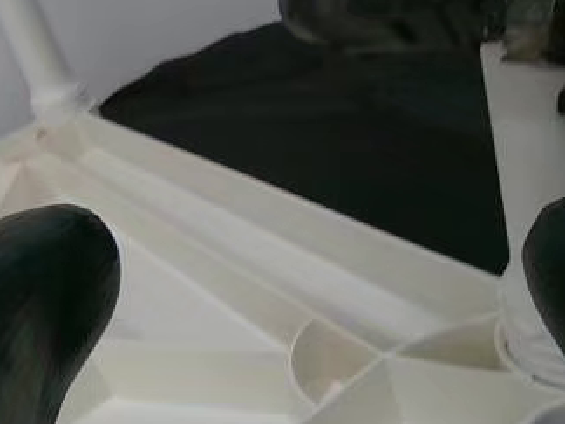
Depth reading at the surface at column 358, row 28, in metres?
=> 0.171 metres
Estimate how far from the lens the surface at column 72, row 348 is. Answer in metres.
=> 0.086 metres
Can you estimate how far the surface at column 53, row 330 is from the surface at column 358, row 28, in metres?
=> 0.116 metres
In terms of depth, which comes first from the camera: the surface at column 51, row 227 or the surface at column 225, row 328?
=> The surface at column 51, row 227
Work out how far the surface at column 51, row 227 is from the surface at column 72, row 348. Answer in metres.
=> 0.015 metres
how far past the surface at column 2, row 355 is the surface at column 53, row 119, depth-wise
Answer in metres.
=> 0.577 metres
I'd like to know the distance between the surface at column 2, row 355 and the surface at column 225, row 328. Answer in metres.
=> 0.278 metres
